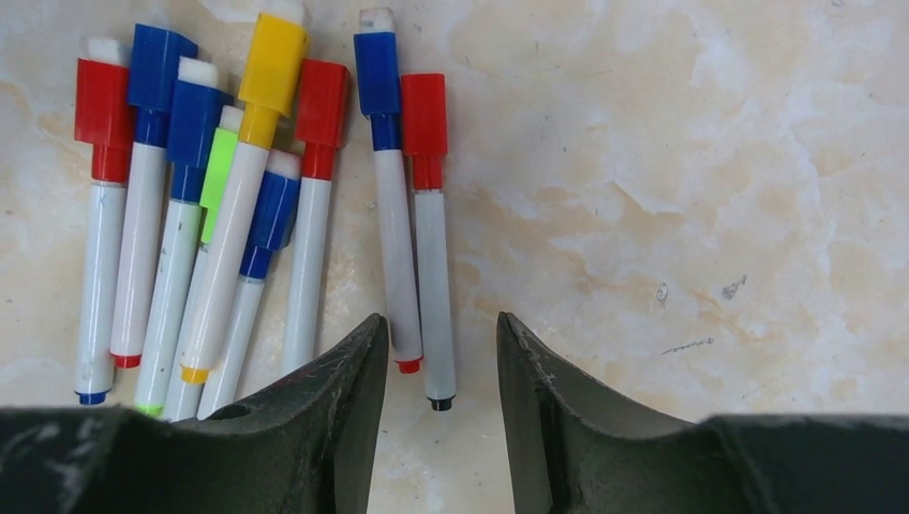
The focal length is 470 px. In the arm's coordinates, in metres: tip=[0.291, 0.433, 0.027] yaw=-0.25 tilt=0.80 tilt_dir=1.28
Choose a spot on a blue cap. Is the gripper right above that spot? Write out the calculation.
Blue cap: at (159, 45)
Spot straight below the gripper: (442, 322)
Error right in the image ≈ -0.082 m
Error up in the image ≈ 0.081 m
Image right, in the arm's axes = (cos(yaw), sin(yaw)) = (cos(-0.25), sin(-0.25)) = (0.969, -0.247)
Image up, in the arm's axes = (-sin(yaw), cos(yaw)) = (0.247, 0.969)
Move = error right * image right + error up * image up = -0.082 * (0.969, -0.247) + 0.081 * (0.247, 0.969) = (-0.059, 0.099) m
Target = tip + move = (0.291, 0.433) + (-0.059, 0.099) = (0.232, 0.532) m
Length of the move = sqrt((-0.059)^2 + 0.099^2) = 0.115 m
Lined up (within 0.02 m)? 0.115 >= 0.02, so no
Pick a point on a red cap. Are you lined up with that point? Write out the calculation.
Red cap: at (421, 85)
Spot straight below the gripper: (442, 322)
Error right in the image ≈ -0.007 m
Error up in the image ≈ 0.072 m
Image right, in the arm's axes = (cos(yaw), sin(yaw)) = (cos(-0.25), sin(-0.25)) = (0.969, -0.247)
Image up, in the arm's axes = (-sin(yaw), cos(yaw)) = (0.247, 0.969)
Move = error right * image right + error up * image up = -0.007 * (0.969, -0.247) + 0.072 * (0.247, 0.969) = (0.011, 0.071) m
Target = tip + move = (0.291, 0.433) + (0.011, 0.071) = (0.302, 0.504) m
Length of the move = sqrt(0.011^2 + 0.071^2) = 0.072 m
Lined up (within 0.02 m)? 0.072 >= 0.02, so no
